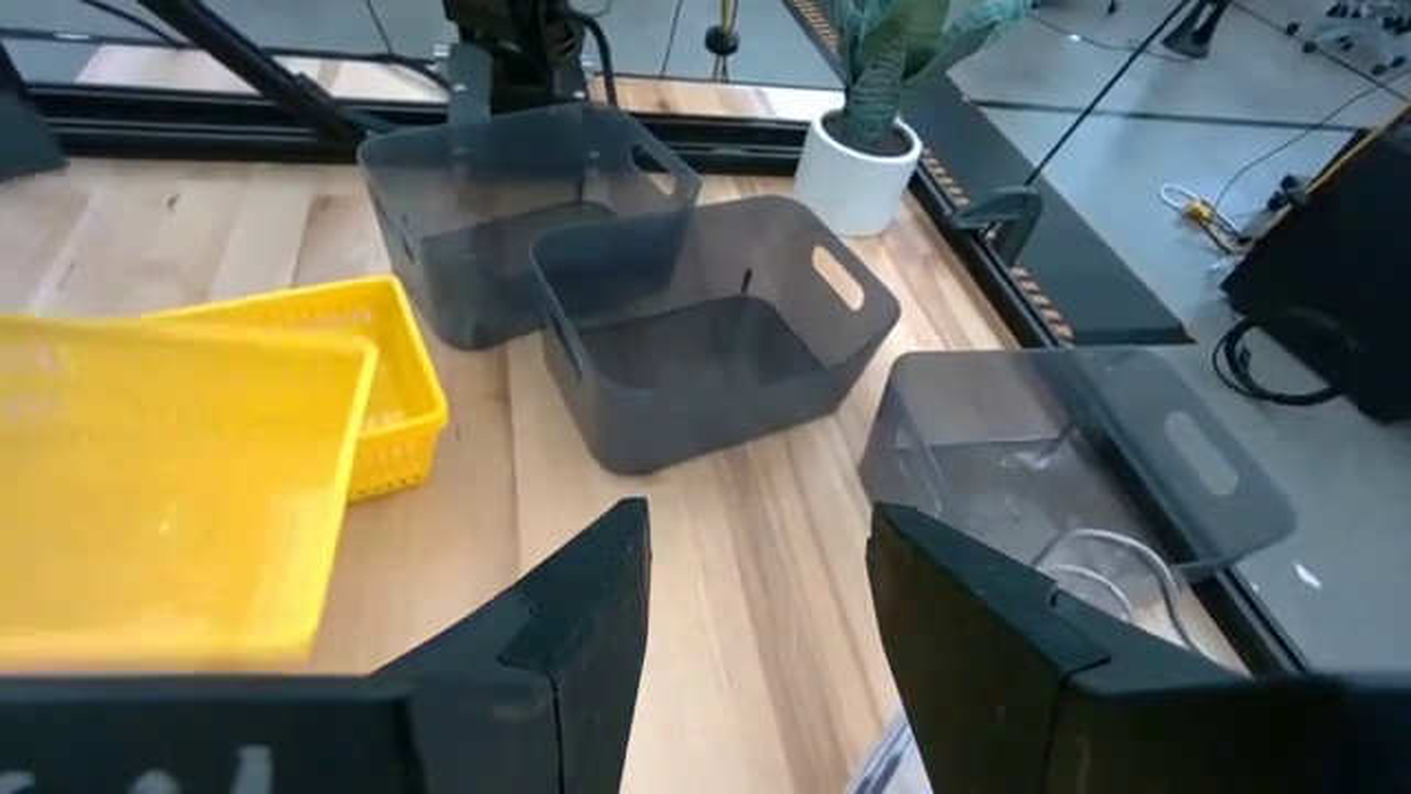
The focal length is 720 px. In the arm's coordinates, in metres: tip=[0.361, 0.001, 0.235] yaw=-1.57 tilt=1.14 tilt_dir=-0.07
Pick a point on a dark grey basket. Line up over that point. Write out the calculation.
Dark grey basket: at (708, 342)
Where the gripper would land: below the picture
Error right in the picture ~ 0.028 m
Error up in the picture ~ 0.315 m
Picture right, in the arm's axes = (cos(yaw), sin(yaw)) = (cos(-1.57), sin(-1.57)) = (0.001, -1.000)
Picture up, in the arm's axes = (-sin(yaw), cos(yaw)) = (1.000, 0.001)
Move = error right * picture right + error up * picture up = 0.028 * (0.001, -1.000) + 0.315 * (1.000, 0.001) = (0.315, -0.028) m
New position = tip + move = (0.361, 0.001) + (0.315, -0.028) = (0.676, -0.027) m
Distance to move = sqrt(0.315**2 + (-0.028)**2) = 0.316 m
Lined up already (within 0.02 m)? 0.316 >= 0.02, so no
